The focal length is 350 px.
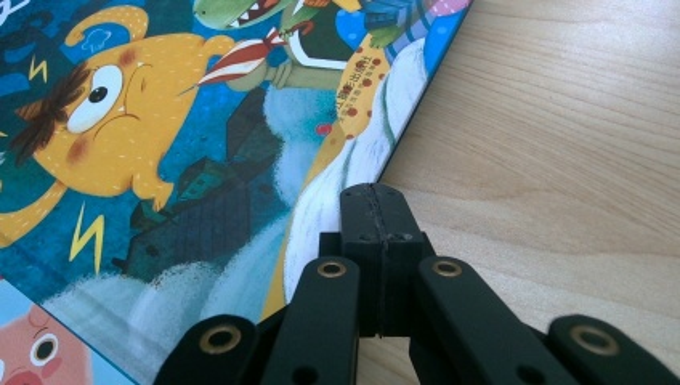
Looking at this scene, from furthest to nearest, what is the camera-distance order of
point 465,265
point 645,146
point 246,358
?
1. point 645,146
2. point 465,265
3. point 246,358

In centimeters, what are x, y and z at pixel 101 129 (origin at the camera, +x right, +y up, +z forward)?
(-9.4, 2.5, 13.7)

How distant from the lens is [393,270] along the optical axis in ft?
0.244

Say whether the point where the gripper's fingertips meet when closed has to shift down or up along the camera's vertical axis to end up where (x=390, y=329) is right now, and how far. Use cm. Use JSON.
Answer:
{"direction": "down", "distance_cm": 2.4}

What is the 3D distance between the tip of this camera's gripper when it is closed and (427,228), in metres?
0.032

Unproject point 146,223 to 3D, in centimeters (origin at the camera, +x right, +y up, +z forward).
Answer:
(-5.4, -0.9, 9.7)

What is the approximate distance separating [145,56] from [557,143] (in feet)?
0.583

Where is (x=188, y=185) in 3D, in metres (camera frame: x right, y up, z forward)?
(-0.044, 0.002, 0.101)

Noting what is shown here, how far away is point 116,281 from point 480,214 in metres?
0.120

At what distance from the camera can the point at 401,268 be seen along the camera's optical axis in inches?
2.93

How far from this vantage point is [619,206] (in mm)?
124

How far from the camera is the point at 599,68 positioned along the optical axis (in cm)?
15.0

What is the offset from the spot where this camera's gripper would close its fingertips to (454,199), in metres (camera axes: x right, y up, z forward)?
(0.036, 0.004, 0.023)

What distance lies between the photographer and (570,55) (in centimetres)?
15.6

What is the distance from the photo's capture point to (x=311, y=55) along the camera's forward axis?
4.86 inches

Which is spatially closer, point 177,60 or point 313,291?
point 313,291

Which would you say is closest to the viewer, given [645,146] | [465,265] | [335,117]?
[465,265]

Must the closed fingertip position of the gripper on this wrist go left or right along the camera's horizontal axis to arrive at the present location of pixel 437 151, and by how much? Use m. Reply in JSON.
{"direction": "right", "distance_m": 0.032}

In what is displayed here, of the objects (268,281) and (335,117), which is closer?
(268,281)

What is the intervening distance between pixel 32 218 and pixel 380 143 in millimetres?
108

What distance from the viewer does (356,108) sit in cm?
10.7

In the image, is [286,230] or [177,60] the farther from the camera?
[177,60]

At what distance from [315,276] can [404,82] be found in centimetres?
7.2

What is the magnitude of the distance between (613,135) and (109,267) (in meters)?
0.180

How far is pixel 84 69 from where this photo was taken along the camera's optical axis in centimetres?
15.7

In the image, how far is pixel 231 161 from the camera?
0.103 metres

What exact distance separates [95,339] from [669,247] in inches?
6.87
